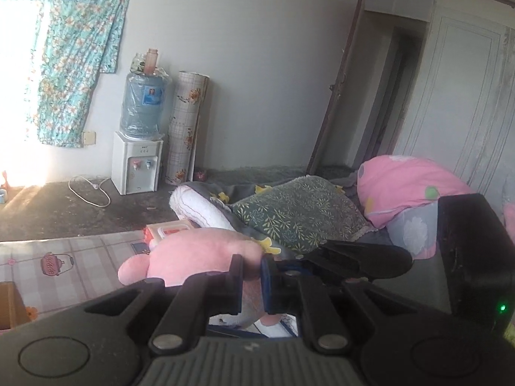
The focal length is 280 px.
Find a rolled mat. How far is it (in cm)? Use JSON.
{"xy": [186, 126], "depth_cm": 179.0}
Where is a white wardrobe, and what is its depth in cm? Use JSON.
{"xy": [480, 96], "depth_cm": 162.6}
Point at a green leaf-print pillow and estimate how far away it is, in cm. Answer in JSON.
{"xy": [301, 213], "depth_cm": 62.5}
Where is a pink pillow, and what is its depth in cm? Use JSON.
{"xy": [405, 183], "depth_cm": 79.1}
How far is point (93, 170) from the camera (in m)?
1.67
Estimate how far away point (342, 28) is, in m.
2.22
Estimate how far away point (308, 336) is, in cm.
6.5
